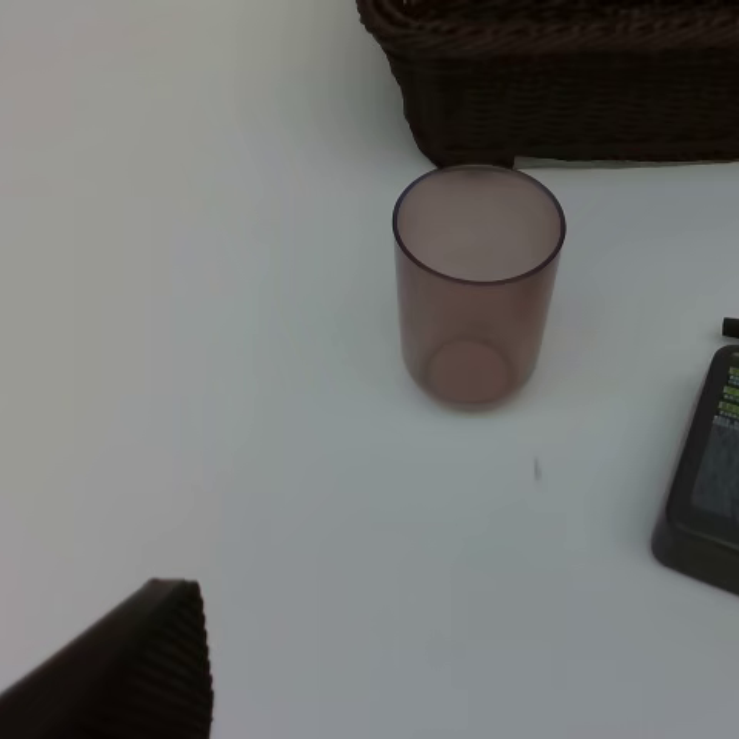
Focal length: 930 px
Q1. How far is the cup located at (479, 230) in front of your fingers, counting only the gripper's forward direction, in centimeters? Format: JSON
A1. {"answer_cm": 30.4}

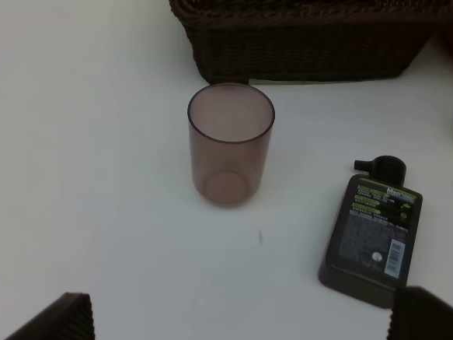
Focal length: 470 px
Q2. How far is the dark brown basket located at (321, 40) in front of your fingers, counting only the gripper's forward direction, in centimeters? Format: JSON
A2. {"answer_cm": 39.4}

